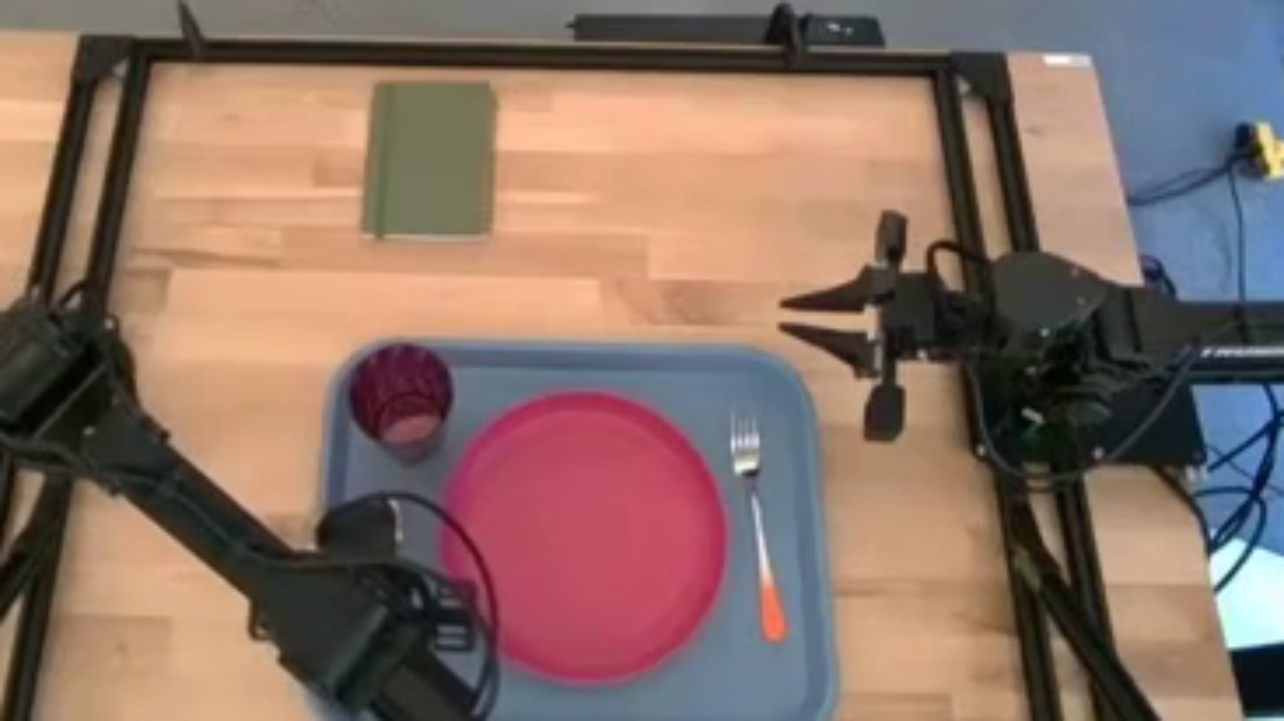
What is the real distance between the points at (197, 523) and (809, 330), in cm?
51.0
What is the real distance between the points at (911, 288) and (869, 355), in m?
0.080
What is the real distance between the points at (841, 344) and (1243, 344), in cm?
29.3
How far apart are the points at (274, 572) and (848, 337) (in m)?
0.487
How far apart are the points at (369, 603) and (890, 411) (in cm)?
42.7
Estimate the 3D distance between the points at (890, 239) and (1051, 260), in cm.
13.1
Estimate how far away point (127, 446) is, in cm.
65.5
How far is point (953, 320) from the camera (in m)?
0.881
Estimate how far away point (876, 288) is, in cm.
91.0
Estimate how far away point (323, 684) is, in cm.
69.7
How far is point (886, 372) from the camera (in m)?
0.902
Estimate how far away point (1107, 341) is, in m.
0.851
